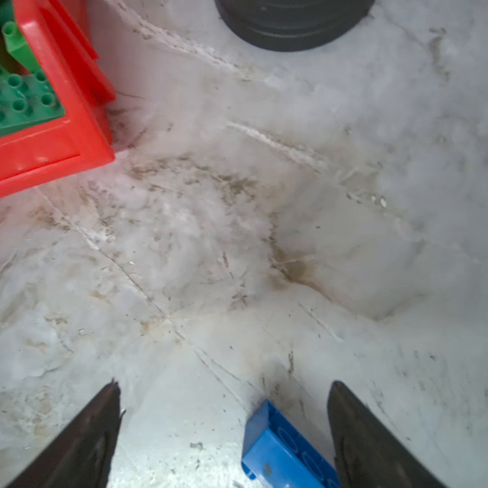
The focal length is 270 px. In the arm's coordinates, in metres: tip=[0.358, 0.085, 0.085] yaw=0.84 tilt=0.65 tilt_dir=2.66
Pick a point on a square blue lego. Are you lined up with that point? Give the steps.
Square blue lego: pixel (279, 460)
Where the gripper would land if lowered vertically: (242, 352)
Error right in the image ≈ 0.020 m
Error up in the image ≈ -0.037 m
Image right, in the arm's axes = (cos(yaw), sin(yaw)) = (cos(0.84), sin(0.84)) = (0.667, 0.745)
Image up, in the arm's axes = (-sin(yaw), cos(yaw)) = (-0.745, 0.667)
Move = error right × image right + error up × image up = 0.020 × (0.667, 0.745) + (-0.037) × (-0.745, 0.667) = (0.041, -0.010) m
New position = tip + move = (0.358, 0.085) + (0.041, -0.010) = (0.399, 0.075) m
Length of the move = √(0.041² + (-0.010)²) = 0.042 m
Lined up (within 0.02 m)? 0.042 ≥ 0.02, so no
